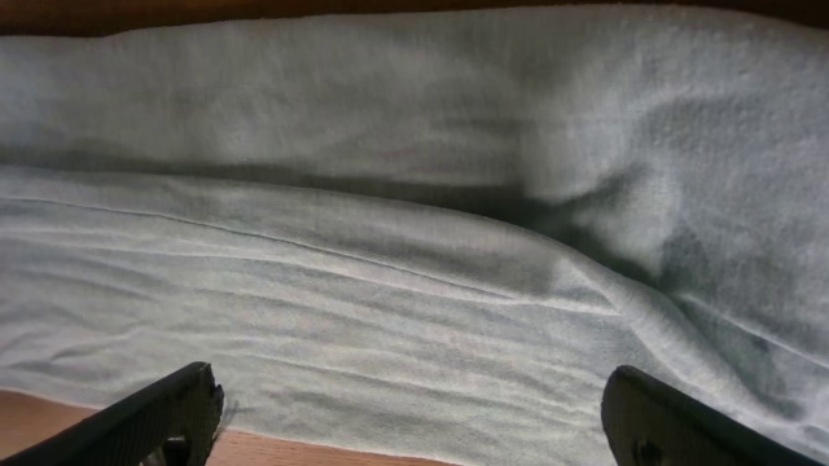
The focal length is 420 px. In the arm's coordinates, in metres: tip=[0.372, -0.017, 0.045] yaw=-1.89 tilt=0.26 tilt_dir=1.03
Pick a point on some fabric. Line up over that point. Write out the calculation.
Fabric: pixel (419, 214)
Where the gripper would land: (451, 276)
Error right in the image ≈ -0.011 m
Error up in the image ≈ 0.022 m
Image right, in the arm's axes = (cos(yaw), sin(yaw)) = (cos(-1.89), sin(-1.89)) = (-0.314, -0.949)
Image up, in the arm's axes = (-sin(yaw), cos(yaw)) = (0.949, -0.314)
Move = error right * image right + error up * image up = -0.011 * (-0.314, -0.949) + 0.022 * (0.949, -0.314) = (0.024, 0.004) m
Target = tip + move = (0.372, -0.017) + (0.024, 0.004) = (0.396, -0.013) m
Distance to move = sqrt(0.024^2 + 0.004^2) = 0.024 m
Already lined up (within 0.02 m)? 0.024 >= 0.02, so no
